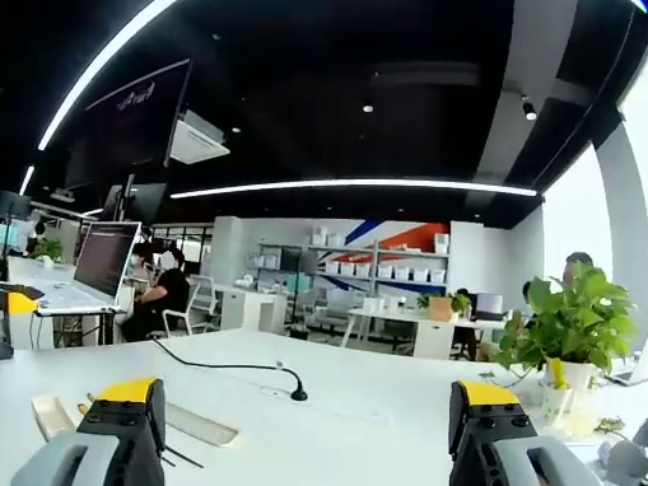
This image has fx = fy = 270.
Operator: Is the separation between the point at 246,293 and the camera under 2 m? (Y/N)
Robot: N
Operator: Need depth of the point at 229,68 from the camera. Use m. Roughly is fine.
Robot: 2.1 m
Operator: Which one is less deep in the scene, the point at 172,262 or the point at 253,309?
Robot: The point at 172,262
Operator: please estimate depth for the point at 522,214
Use m. Roughly is fine.
Robot: 3.8 m
Operator: how far away is the point at 144,85 from the camera in this shot
Use m. Roughly is fine.
Robot: 0.6 m
Operator: What's the distance from my viewpoint to the point at 292,122, in m? Roughly is fine.
Robot: 3.0 m
